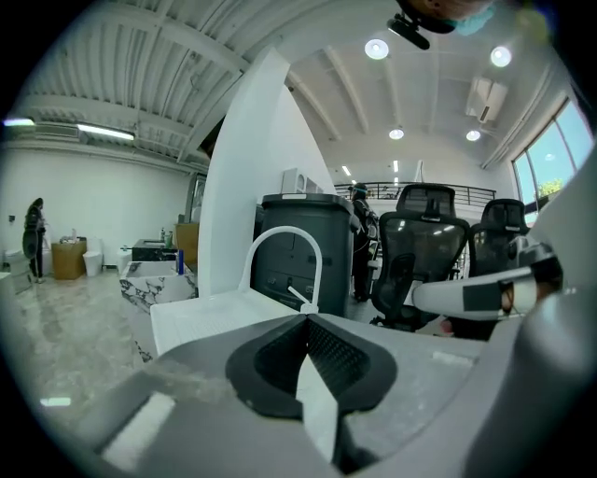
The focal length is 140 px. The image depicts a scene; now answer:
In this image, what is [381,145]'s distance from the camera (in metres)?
4.39

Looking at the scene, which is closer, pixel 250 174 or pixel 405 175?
pixel 250 174

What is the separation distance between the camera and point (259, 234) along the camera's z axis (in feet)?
2.72

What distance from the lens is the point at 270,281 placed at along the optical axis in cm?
76.9

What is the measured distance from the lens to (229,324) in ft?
1.46

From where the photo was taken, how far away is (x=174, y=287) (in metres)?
0.65

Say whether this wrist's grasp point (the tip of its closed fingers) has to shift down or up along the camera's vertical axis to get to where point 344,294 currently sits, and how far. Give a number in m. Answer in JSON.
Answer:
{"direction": "down", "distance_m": 0.218}

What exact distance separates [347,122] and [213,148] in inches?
190.79

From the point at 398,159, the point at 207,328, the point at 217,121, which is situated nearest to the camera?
the point at 207,328

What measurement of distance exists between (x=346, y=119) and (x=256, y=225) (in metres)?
5.83

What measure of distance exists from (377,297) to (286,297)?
0.57m

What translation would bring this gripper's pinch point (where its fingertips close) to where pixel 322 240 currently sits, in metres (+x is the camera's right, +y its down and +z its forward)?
(0.089, -0.064, 0.560)

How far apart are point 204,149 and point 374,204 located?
5.21 meters

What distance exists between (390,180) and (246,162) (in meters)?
6.35

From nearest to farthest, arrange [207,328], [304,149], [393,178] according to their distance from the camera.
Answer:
[207,328], [304,149], [393,178]

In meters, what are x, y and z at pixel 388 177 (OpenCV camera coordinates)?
(3.606, -2.707, 5.039)

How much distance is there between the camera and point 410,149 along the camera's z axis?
402.3 cm

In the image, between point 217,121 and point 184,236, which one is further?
point 217,121

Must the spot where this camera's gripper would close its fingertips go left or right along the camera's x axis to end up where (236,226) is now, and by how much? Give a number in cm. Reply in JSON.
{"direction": "left", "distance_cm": 33.8}

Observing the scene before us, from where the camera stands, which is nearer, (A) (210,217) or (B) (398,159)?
(A) (210,217)

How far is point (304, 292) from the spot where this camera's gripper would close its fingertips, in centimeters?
60.9

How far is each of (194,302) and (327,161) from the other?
6446 mm

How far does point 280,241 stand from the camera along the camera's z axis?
2.441 ft

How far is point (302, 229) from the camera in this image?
70.0 centimetres

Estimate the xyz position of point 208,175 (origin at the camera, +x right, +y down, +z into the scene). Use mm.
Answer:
(-529, -378, 668)

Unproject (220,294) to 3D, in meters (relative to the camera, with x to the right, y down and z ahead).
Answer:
(-0.393, 0.251, 0.603)

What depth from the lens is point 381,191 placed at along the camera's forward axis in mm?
5012
